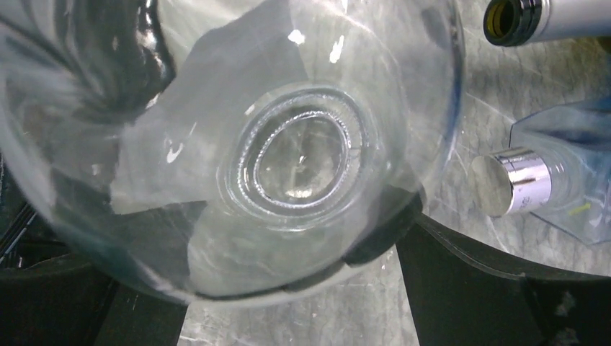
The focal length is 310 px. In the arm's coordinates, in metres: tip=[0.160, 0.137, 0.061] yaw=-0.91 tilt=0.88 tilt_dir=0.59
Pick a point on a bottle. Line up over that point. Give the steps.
Bottle: at (546, 178)
Spot straight below the gripper: (295, 200)
Error right in the image ~ 0.120 m
Error up in the image ~ 0.016 m
Image right, in the arm's axes = (cos(yaw), sin(yaw)) = (cos(-0.91), sin(-0.91)) = (0.614, -0.790)
Image up, in the arm's axes = (-sin(yaw), cos(yaw)) = (0.790, 0.614)
Move = error right * image right + error up * image up = 0.120 * (0.614, -0.790) + 0.016 * (0.790, 0.614) = (0.086, -0.085) m
New position = tip + move = (0.160, 0.137) + (0.086, -0.085) = (0.246, 0.052) m
Length of the move = sqrt(0.086**2 + (-0.085)**2) = 0.121 m
Lined up already (within 0.02 m)? 0.121 >= 0.02, so no
